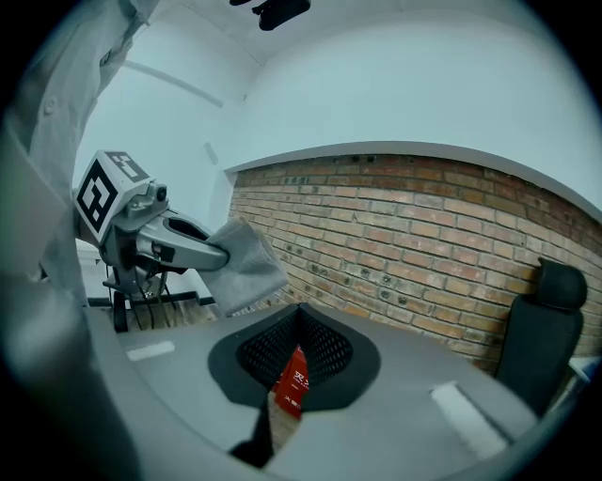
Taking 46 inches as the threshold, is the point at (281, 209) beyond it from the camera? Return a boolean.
False
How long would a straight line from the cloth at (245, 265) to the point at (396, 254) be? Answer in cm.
57.1
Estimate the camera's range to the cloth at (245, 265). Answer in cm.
16.6
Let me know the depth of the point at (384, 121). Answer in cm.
41.7
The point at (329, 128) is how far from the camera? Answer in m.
0.560
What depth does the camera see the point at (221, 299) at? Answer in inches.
6.3
